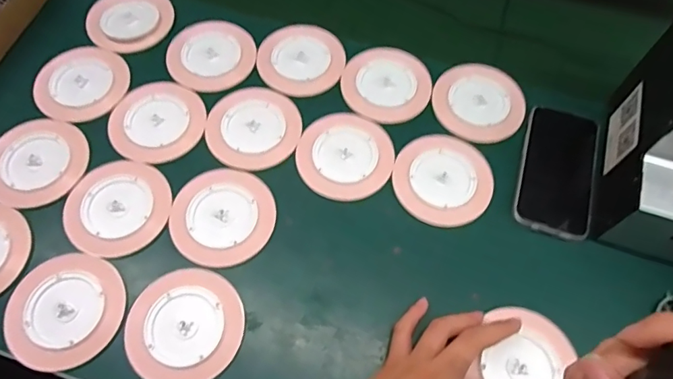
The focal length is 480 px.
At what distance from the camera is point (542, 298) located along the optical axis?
44.5 centimetres

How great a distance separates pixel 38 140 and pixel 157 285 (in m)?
0.21

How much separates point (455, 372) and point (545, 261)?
0.16 metres

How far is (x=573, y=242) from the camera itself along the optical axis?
0.47 meters

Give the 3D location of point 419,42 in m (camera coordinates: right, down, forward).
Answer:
(0.107, -0.190, 0.626)

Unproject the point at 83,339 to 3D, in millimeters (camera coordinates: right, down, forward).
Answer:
(-221, 131, 424)

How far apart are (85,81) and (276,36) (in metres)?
0.22

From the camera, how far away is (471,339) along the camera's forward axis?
0.39m

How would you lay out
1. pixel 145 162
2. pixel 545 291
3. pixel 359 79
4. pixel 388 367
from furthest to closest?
pixel 359 79
pixel 145 162
pixel 545 291
pixel 388 367

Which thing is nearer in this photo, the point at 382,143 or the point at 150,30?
the point at 382,143

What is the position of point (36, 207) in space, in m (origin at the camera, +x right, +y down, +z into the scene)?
(-0.296, 0.018, 0.479)

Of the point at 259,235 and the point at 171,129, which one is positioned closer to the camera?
the point at 259,235

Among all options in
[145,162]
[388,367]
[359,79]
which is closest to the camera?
[388,367]

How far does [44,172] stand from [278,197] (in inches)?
9.45

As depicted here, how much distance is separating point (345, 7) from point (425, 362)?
473mm

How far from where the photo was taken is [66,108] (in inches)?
20.87

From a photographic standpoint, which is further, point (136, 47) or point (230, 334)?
point (136, 47)

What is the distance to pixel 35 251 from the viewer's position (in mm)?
459

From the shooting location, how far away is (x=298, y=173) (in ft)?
1.64

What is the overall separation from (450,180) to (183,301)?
28.4cm

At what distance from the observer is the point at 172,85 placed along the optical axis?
1.787 ft

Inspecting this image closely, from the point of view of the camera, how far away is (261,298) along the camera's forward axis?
44.6 cm

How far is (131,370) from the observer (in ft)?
1.37
